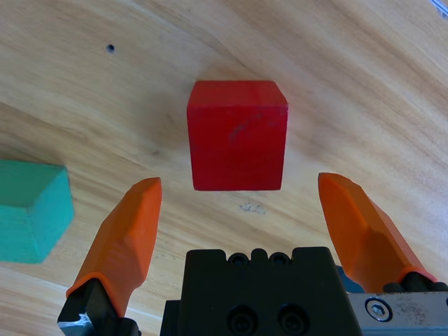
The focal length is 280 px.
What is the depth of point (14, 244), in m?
0.143
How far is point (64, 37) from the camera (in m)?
0.131
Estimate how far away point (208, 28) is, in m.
0.129
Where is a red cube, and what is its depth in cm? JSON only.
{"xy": [237, 134], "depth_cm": 11.1}
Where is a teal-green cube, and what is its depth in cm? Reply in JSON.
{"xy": [28, 208], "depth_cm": 13.4}
